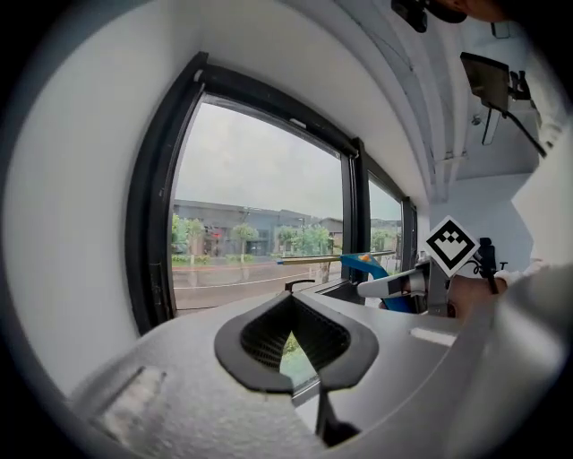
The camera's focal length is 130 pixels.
Measure how far the spot at (379,191) and the spot at (179,244) are from each other.
A. 101.4 inches B. 33.7 inches C. 58.4 inches
C. 58.4 inches
Which is farther out, the spot at (410,236) or the spot at (308,304)?
A. the spot at (410,236) B. the spot at (308,304)
A. the spot at (410,236)
Is the spot at (228,238) or is the spot at (335,307) the farther one from the camera?
A. the spot at (228,238) B. the spot at (335,307)
A. the spot at (228,238)
